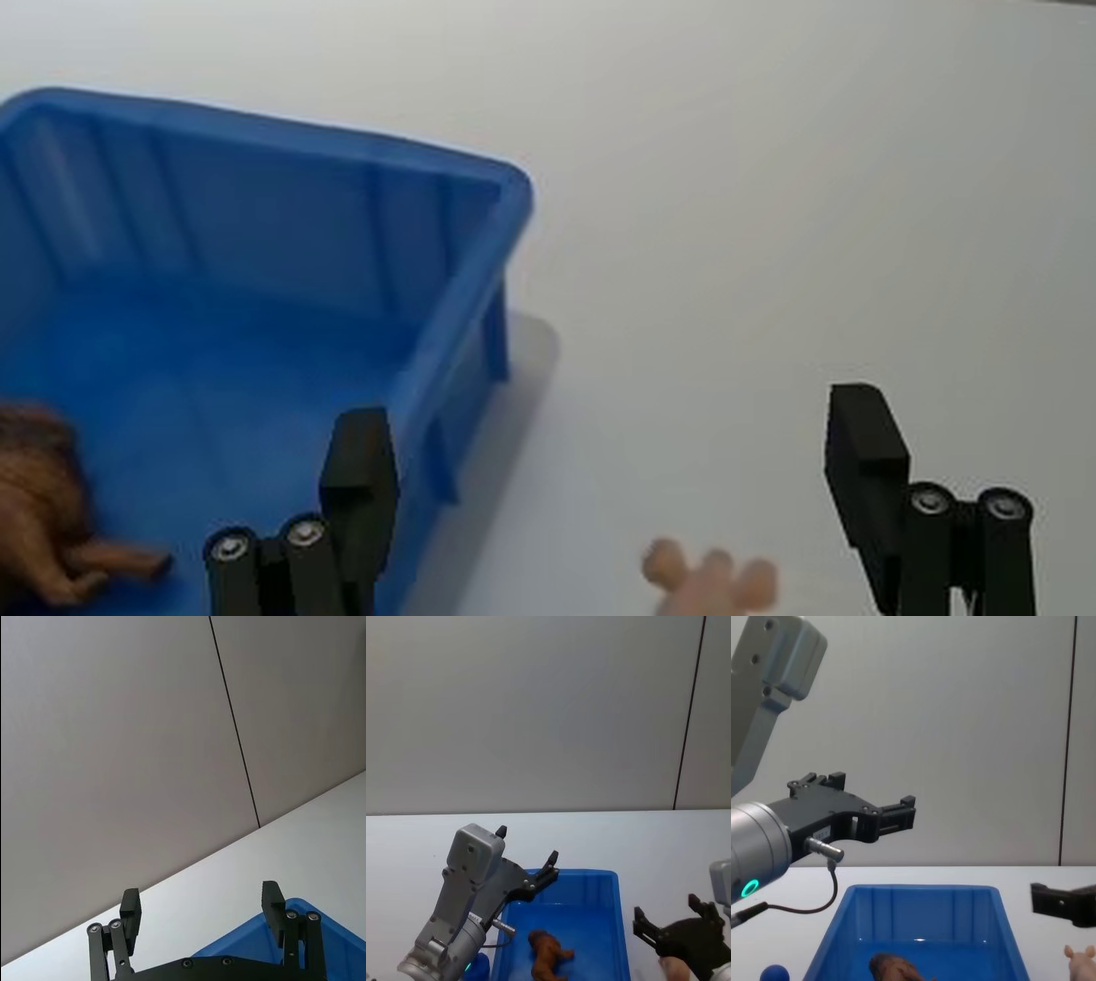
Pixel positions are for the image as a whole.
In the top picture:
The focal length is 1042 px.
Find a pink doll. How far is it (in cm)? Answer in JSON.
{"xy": [710, 580], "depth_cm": 29.2}
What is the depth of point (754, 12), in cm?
51.8
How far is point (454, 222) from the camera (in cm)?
31.9
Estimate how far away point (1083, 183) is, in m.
0.424
